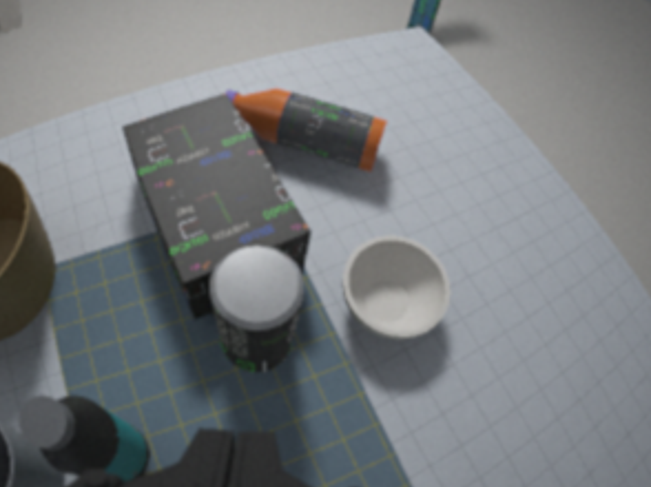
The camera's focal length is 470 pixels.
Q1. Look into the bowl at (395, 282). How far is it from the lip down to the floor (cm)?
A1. 3.9

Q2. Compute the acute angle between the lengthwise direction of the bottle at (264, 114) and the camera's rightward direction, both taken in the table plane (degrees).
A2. 17

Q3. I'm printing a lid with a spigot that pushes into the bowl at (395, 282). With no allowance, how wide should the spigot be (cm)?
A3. 9.4

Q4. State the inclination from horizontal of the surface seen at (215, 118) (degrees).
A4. 0

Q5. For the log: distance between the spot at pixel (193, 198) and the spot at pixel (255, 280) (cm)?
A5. 12.1

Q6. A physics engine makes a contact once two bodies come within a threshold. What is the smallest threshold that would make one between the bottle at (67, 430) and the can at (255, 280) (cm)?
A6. 10.4

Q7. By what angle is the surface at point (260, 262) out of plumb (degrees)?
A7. 90

